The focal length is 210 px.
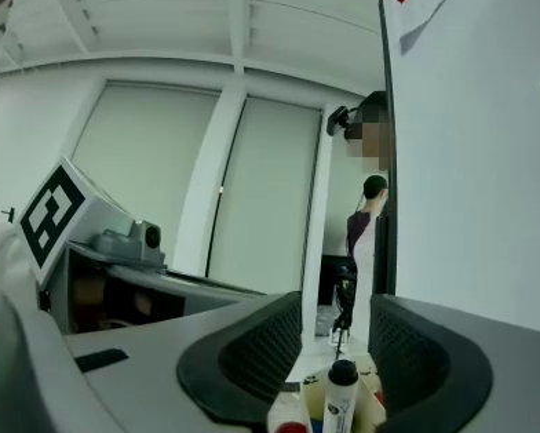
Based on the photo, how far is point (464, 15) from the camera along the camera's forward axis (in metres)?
0.091

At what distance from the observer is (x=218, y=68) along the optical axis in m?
1.576

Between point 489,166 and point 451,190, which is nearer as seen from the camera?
point 489,166

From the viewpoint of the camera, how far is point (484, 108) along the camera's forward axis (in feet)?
0.313

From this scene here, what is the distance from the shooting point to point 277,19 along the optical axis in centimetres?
117.3

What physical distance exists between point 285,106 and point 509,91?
1788 millimetres

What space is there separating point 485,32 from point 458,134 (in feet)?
0.350

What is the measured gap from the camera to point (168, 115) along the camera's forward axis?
5.518 ft

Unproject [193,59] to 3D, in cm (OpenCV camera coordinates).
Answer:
(-76.3, -132.7, 159.3)

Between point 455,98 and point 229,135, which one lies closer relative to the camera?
point 455,98

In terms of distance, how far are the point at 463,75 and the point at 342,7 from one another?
154.8 cm

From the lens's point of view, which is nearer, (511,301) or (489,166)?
(511,301)

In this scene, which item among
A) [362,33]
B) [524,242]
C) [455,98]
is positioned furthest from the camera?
[362,33]

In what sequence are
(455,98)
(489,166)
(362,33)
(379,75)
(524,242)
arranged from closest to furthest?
(524,242) → (489,166) → (455,98) → (362,33) → (379,75)

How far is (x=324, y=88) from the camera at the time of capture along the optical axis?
4.981ft

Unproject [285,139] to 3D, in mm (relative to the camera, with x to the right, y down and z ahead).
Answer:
(108, -612, 1618)

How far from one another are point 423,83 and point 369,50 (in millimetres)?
1602

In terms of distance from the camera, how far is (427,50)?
0.158 meters

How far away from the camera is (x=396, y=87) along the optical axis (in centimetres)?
23.4

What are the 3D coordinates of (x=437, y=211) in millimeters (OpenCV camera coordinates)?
(155, 0, 155)

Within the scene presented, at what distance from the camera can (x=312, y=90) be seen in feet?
4.993

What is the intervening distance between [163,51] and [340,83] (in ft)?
5.256

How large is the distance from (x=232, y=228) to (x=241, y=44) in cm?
137.3
